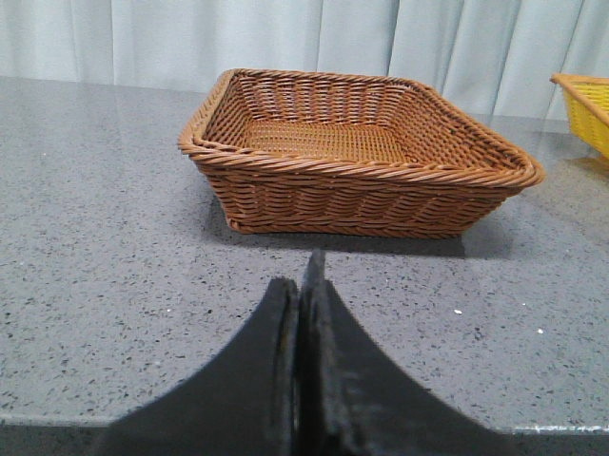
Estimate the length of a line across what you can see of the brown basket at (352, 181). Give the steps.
True span ≈ 23.6 cm
Edges: (180, 149), (534, 158)
Span in pixels = √((534 − 180)² + (158 − 149)²) = 354 px
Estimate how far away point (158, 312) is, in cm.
24.2
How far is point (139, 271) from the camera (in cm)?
27.5
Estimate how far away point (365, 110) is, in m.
0.586
